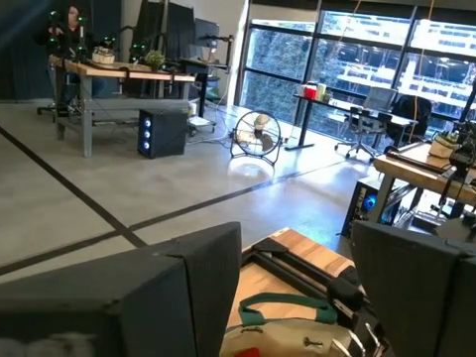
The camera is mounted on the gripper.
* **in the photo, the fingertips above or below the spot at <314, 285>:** Above
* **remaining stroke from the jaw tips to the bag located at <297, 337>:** 17.7 centimetres
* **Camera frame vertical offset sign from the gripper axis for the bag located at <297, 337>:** Down
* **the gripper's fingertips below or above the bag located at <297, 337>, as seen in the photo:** Above
